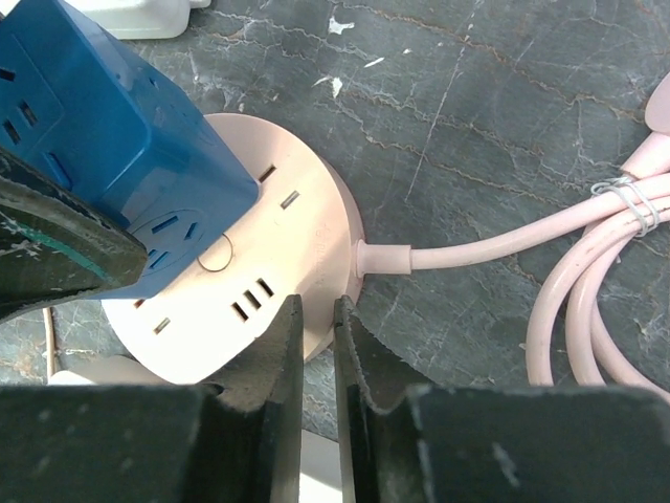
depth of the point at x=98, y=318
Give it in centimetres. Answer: 20.8 centimetres
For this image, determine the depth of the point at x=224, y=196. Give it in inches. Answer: 5.4 inches
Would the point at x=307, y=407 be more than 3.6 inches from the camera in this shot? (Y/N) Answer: Y
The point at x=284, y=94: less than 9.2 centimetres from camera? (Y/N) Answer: N
